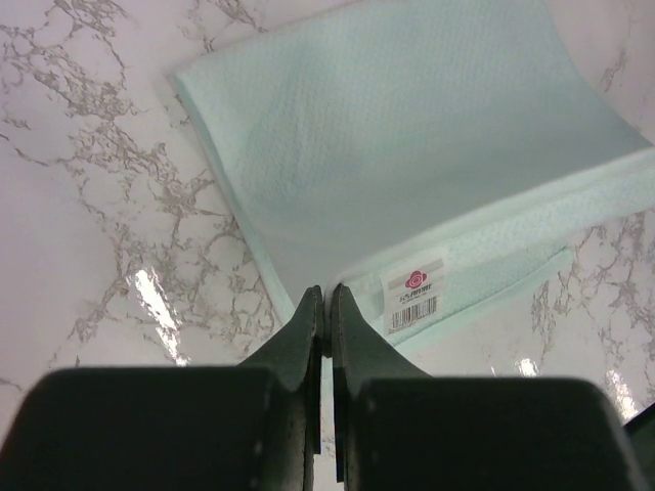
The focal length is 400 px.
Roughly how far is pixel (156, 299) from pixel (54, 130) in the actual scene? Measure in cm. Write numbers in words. eleven centimetres
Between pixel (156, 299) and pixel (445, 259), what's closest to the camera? pixel (445, 259)
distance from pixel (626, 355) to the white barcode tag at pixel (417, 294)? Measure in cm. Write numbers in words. thirty centimetres
